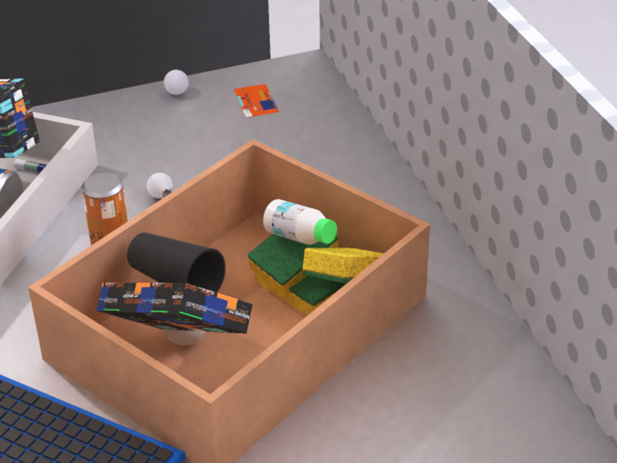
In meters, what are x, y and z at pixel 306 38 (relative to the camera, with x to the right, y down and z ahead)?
(-0.006, -0.575, 3.845)

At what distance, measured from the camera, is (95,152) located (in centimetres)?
192.4

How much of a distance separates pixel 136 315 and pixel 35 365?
0.612 feet

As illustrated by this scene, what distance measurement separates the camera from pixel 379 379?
158.1cm

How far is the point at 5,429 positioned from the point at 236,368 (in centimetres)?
28.6

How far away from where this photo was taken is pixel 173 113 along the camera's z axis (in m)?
2.047

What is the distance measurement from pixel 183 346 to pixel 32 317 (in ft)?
0.693

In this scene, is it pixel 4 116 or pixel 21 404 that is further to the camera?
pixel 4 116

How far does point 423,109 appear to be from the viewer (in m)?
1.819

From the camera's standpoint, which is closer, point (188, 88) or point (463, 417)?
point (463, 417)

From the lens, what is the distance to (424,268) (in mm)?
1664

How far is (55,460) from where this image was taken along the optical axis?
57.83 inches

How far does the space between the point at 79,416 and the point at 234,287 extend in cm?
29.6

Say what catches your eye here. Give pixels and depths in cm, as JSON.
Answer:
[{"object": "cup", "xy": [177, 261], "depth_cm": 155.4}, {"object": "bottle", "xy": [298, 223], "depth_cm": 162.6}]

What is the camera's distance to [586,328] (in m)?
1.492

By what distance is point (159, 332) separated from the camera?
1.647m

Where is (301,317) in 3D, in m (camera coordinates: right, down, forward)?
(-0.008, 0.111, 1.666)

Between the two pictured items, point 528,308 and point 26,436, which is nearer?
point 26,436
